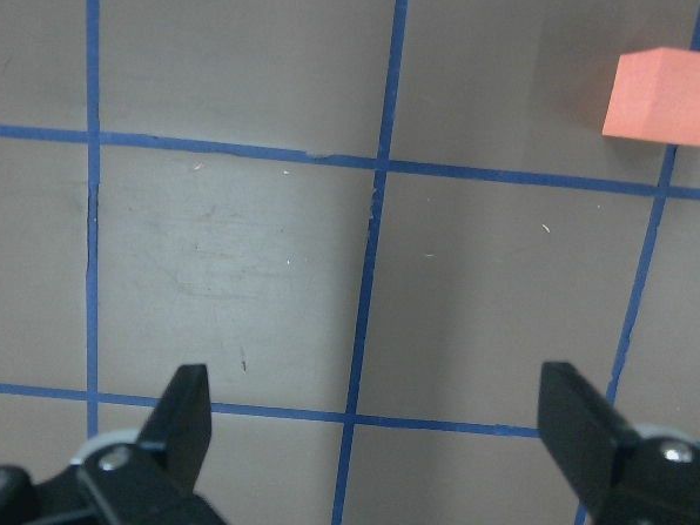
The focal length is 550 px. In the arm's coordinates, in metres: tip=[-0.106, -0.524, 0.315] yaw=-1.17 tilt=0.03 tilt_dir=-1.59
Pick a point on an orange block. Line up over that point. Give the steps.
Orange block: at (654, 105)
Spot straight below the gripper: (346, 206)
Gap right in the picture ≈ 0.219 m
Gap up in the picture ≈ 0.079 m
Picture right, in the arm's axes = (cos(yaw), sin(yaw)) = (cos(-1.17), sin(-1.17)) = (0.390, -0.921)
Picture up, in the arm's axes = (-sin(yaw), cos(yaw)) = (0.921, 0.390)
Move = gap right × picture right + gap up × picture up = 0.219 × (0.390, -0.921) + 0.079 × (0.921, 0.390) = (0.158, -0.171) m
Goal = tip + move = (-0.106, -0.524) + (0.158, -0.171) = (0.052, -0.695) m
Length of the move = √(0.158² + (-0.171)²) = 0.233 m
Lined up before moving (within 0.02 m)? 0.233 ≥ 0.02, so no
